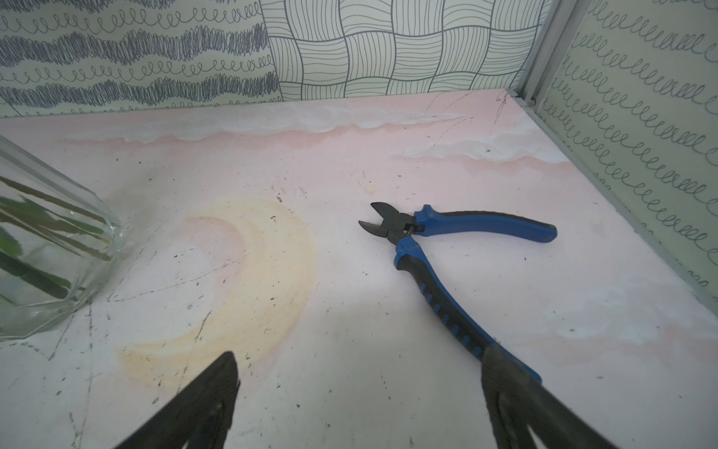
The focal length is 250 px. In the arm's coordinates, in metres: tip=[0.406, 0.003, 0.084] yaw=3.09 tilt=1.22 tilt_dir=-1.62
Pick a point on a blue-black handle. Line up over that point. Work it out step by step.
Blue-black handle: at (435, 223)
Spot straight below the gripper: (358, 402)
Error right in the picture ≈ 0.062 m
Error up in the picture ≈ 0.108 m
Picture right, in the arm's axes = (cos(yaw), sin(yaw)) = (cos(3.09), sin(3.09)) = (-0.999, 0.052)
Picture up, in the arm's axes = (-sin(yaw), cos(yaw)) = (-0.052, -0.999)
Move = error right * picture right + error up * picture up = 0.062 * (-0.999, 0.052) + 0.108 * (-0.052, -0.999) = (-0.068, -0.105) m
New position = tip + move = (0.406, 0.003) + (-0.068, -0.105) = (0.338, -0.102) m
Length of the move = sqrt((-0.068)^2 + (-0.105)^2) = 0.125 m
Lined up before moving (within 0.02 m)? 0.125 >= 0.02, so no
